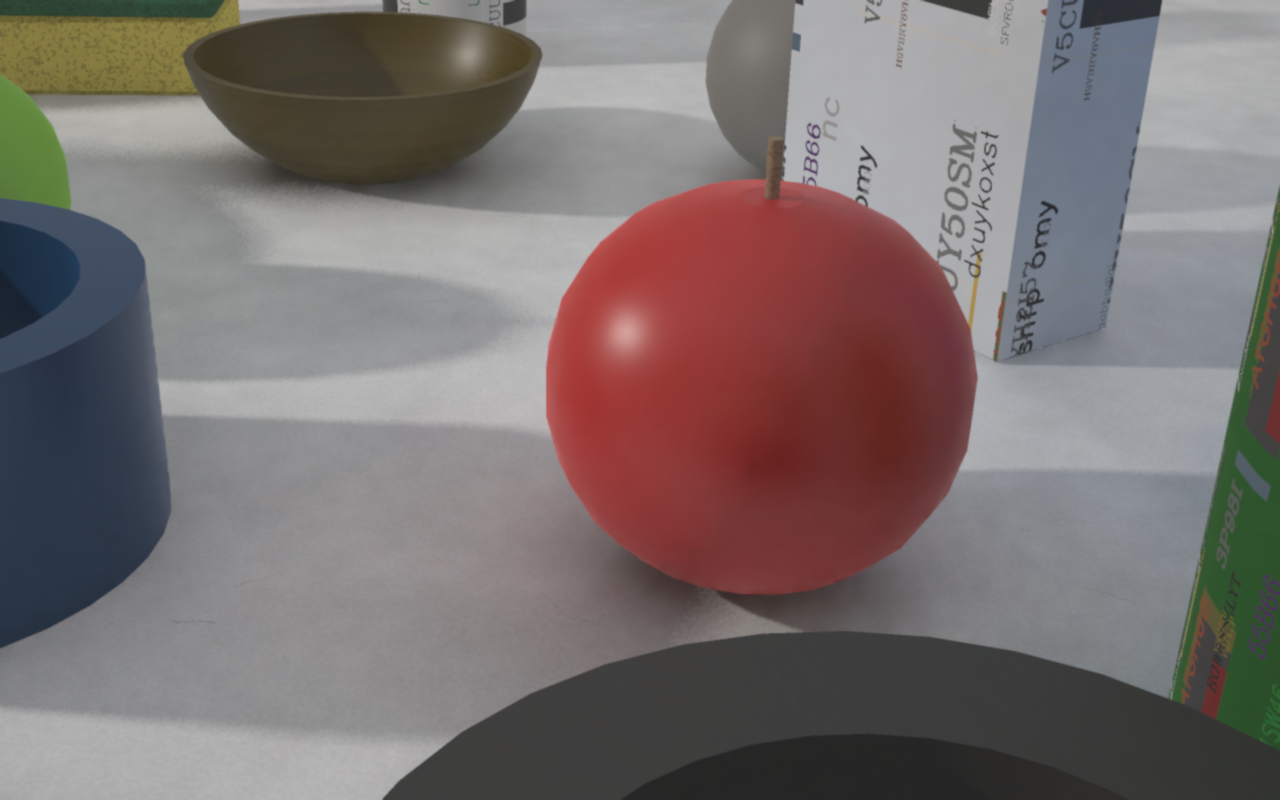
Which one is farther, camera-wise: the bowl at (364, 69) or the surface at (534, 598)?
The bowl at (364, 69)

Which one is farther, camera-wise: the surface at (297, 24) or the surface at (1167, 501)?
The surface at (297, 24)

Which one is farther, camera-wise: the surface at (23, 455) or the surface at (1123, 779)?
The surface at (23, 455)

